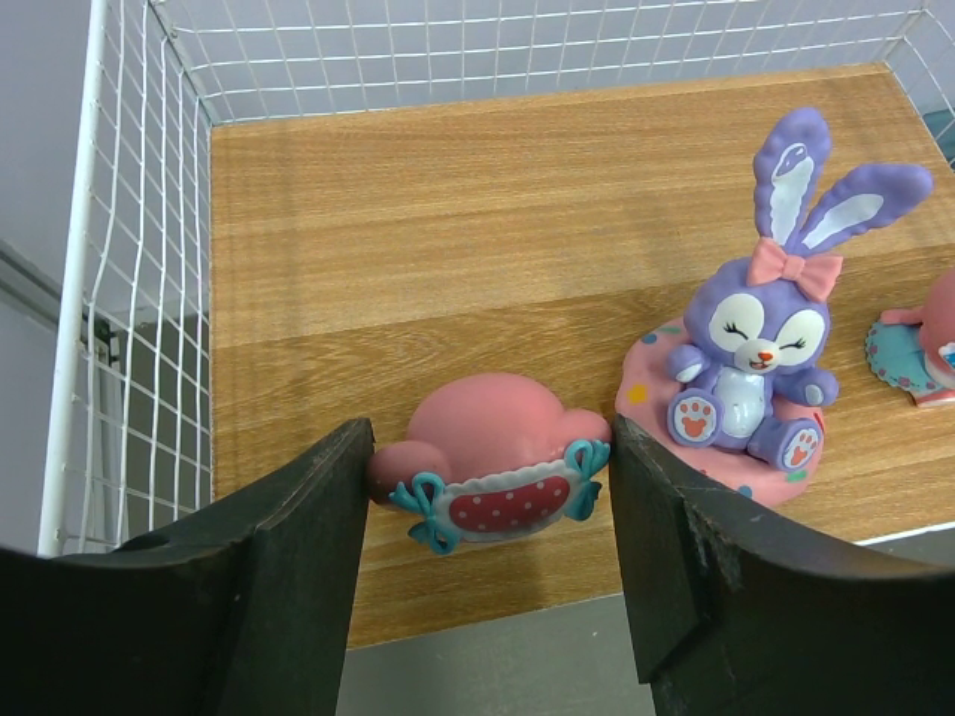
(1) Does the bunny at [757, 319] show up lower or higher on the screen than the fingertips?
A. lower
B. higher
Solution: B
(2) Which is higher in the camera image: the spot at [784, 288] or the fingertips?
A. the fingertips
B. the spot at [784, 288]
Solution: B
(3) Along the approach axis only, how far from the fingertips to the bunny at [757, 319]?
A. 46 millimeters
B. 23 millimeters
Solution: B
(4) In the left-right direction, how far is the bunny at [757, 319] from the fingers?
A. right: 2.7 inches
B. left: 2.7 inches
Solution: A
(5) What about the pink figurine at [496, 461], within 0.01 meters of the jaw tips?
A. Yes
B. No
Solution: B
